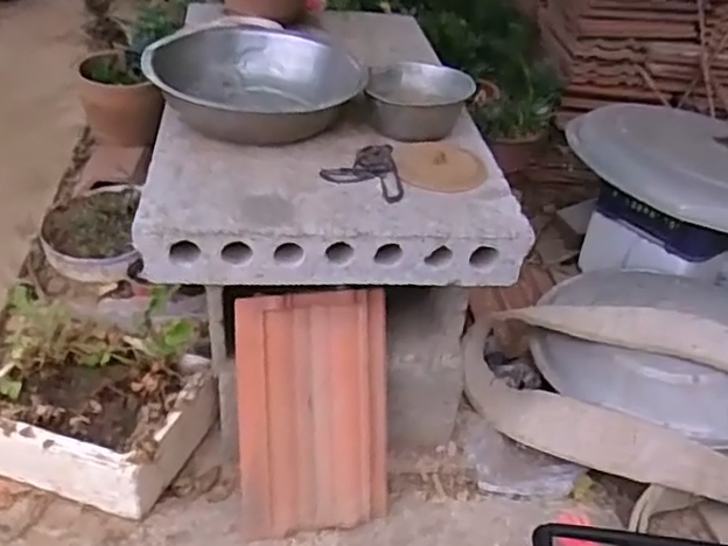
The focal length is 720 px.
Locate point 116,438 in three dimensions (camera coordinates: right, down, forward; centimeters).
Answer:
(-35.3, 23.5, 103.0)

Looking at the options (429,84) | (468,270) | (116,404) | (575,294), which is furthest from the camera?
(575,294)

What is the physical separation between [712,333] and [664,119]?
607 mm

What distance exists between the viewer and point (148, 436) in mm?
1003

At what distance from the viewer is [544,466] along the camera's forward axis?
3.978ft

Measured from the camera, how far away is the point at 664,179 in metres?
1.476

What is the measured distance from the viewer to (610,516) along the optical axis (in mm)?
1130

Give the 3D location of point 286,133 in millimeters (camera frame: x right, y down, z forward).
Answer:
(-114, -205, 1064)

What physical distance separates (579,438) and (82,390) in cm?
77.5

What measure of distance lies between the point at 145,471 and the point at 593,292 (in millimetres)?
853

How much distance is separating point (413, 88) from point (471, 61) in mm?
1022

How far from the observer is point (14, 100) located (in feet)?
6.652

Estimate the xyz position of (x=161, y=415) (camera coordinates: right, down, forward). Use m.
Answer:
(-0.292, 0.206, 1.042)

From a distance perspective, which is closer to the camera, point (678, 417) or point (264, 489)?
point (264, 489)

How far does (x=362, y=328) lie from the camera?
1000 millimetres

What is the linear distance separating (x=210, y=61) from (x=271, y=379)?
514 mm

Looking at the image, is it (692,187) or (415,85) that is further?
(692,187)

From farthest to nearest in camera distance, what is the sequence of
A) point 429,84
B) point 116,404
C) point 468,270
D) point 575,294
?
1. point 575,294
2. point 429,84
3. point 116,404
4. point 468,270

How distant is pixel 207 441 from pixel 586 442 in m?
0.600

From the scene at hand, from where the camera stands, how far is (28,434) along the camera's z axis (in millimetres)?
999

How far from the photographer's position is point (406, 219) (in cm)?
91.8

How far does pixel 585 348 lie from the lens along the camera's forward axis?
4.027ft

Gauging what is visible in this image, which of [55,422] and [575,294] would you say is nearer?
[55,422]
